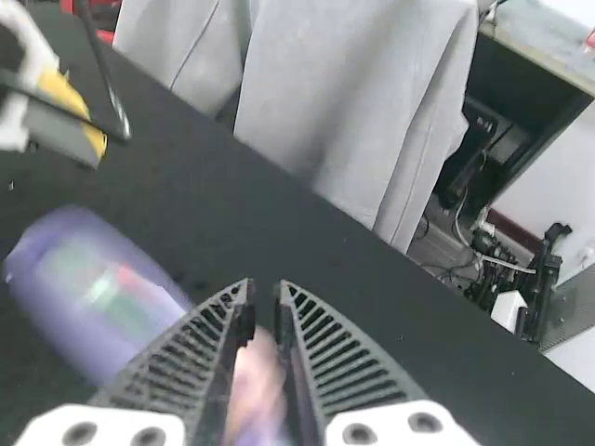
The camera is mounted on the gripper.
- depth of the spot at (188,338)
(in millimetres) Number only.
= 101
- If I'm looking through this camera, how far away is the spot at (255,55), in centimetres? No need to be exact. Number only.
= 64
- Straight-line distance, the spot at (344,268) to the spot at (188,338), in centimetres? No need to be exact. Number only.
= 36
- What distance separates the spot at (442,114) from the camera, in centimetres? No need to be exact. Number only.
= 61
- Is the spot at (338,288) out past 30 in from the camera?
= Nope.
